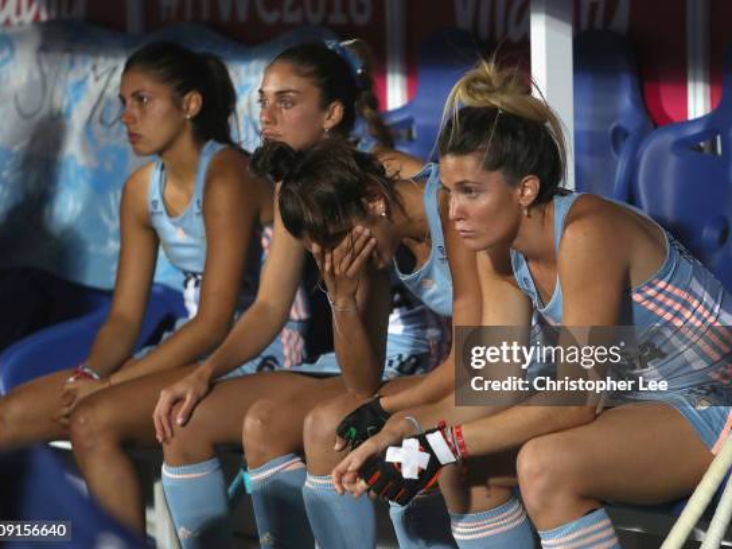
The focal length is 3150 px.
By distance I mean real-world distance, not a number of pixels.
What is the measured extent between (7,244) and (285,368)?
3.44 meters

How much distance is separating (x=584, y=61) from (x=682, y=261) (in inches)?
101

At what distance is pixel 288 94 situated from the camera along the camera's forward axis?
7.77m

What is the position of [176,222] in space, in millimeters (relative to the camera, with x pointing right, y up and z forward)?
(-510, 140, 8487)

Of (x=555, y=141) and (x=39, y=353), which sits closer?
(x=555, y=141)

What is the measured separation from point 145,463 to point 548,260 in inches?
157

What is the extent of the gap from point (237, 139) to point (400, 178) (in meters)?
3.19

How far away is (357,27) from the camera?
10.3 m

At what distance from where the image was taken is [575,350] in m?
5.91

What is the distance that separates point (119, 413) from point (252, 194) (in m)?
0.88

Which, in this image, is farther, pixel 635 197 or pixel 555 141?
pixel 635 197

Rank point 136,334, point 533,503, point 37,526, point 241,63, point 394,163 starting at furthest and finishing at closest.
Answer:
point 241,63 → point 136,334 → point 394,163 → point 533,503 → point 37,526

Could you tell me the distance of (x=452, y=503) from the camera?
6273mm

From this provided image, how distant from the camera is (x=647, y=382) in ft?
20.6

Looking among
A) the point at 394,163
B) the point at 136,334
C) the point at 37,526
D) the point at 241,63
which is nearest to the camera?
the point at 37,526

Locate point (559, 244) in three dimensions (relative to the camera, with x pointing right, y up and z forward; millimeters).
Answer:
(362, 57, 5897)

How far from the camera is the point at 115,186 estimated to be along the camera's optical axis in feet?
35.5

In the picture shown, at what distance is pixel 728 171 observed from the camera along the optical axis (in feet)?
26.1

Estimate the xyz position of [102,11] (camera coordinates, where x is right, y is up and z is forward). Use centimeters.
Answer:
(-99, 99, 1189)

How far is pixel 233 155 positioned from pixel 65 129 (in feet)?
9.89

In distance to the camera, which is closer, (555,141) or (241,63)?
(555,141)

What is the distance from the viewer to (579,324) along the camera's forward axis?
580 cm

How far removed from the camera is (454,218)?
608cm
